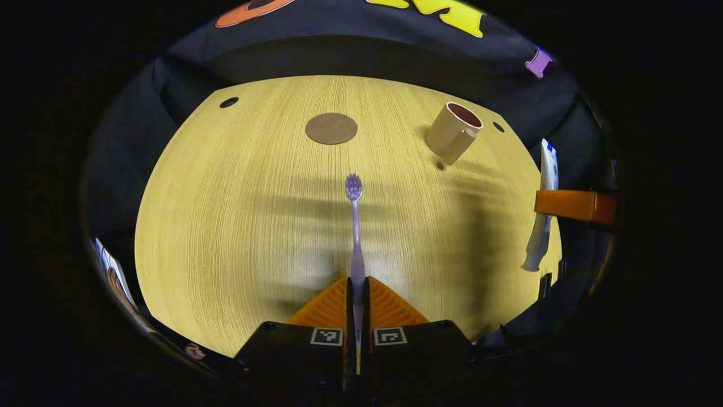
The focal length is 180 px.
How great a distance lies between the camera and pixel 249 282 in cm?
15.7

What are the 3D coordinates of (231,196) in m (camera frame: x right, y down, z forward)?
(-0.165, -0.015, 0.188)

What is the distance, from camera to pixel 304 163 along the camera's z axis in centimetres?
22.3

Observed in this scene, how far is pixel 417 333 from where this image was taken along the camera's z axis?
0.064m

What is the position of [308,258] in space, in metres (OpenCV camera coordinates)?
(-0.055, 0.062, 0.180)

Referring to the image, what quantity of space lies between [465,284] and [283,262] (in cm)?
22.8

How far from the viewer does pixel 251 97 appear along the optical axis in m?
0.282

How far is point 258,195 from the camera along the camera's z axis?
0.193m

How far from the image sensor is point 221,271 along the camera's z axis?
6.00 inches

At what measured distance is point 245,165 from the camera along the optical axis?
0.682 ft

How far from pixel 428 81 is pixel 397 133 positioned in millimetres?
359

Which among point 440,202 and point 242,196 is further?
point 440,202

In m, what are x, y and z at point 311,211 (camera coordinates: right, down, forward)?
(-0.056, 0.006, 0.200)

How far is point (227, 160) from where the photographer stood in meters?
0.208

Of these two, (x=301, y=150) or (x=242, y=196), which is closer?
(x=242, y=196)

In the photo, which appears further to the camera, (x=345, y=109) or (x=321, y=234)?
(x=345, y=109)

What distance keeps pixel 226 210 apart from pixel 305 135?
0.542 feet

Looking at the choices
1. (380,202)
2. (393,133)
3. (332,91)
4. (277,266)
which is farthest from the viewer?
(332,91)

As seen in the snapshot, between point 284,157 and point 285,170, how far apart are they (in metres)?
0.025

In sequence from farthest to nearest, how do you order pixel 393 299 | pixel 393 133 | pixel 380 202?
pixel 393 133
pixel 380 202
pixel 393 299

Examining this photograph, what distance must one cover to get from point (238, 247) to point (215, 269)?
4.9cm

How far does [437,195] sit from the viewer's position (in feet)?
0.766

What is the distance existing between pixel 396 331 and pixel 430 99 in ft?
1.702
